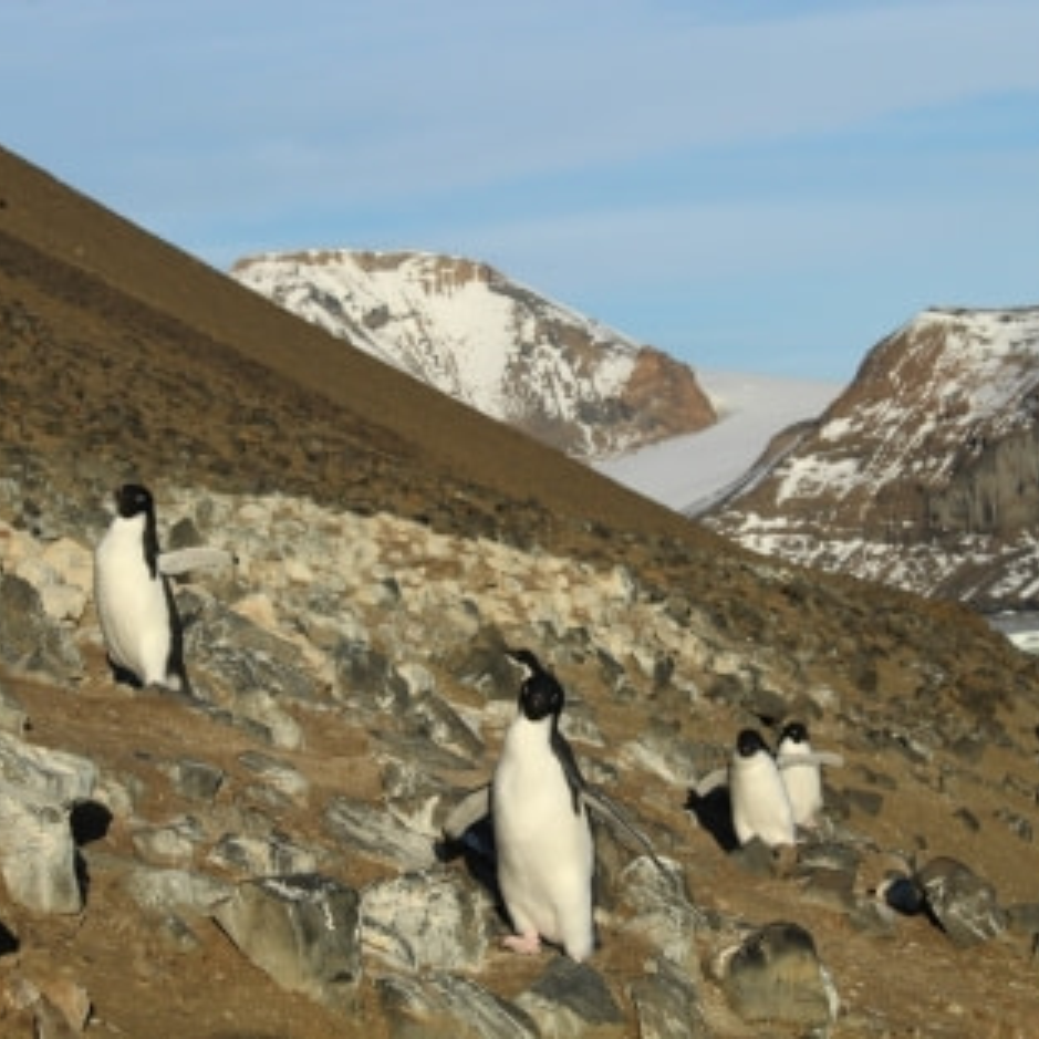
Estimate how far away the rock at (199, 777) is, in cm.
989.8
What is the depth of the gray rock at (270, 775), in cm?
1064.8
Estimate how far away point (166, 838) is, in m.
9.09
